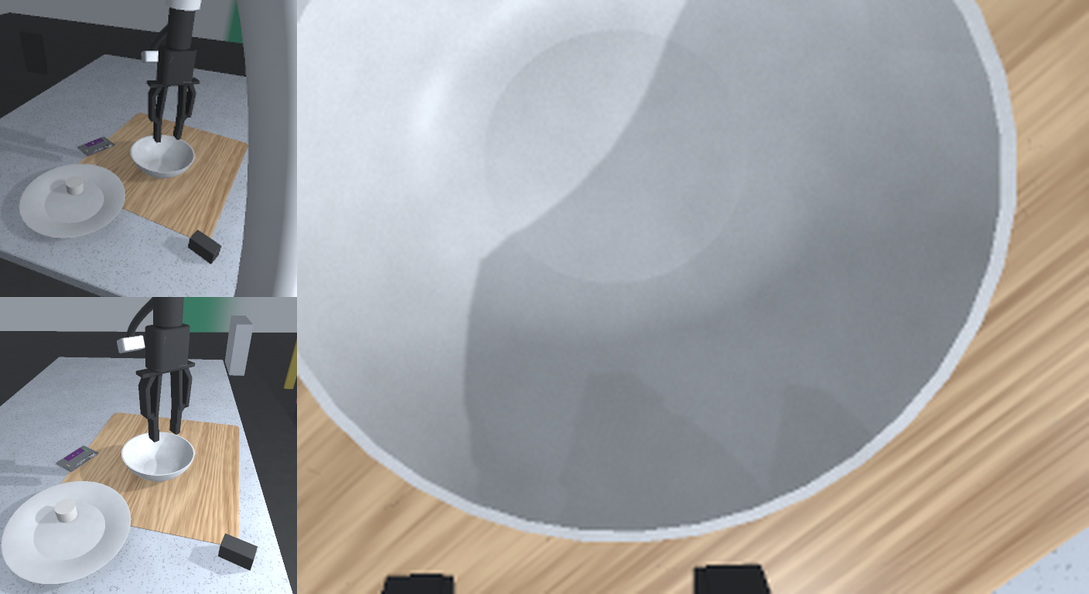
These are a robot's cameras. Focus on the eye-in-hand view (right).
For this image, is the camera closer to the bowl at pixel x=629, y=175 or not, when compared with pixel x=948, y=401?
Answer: Yes.
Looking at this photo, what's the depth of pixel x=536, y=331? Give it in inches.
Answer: 9.9 in.
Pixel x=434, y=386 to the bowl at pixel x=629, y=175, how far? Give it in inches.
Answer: 2.7 in.
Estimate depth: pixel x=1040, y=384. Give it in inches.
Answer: 11.2 in.
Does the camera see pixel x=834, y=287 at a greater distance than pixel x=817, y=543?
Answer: No.
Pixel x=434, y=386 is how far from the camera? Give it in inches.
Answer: 9.2 in.
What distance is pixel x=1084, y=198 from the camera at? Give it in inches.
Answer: 10.4 in.
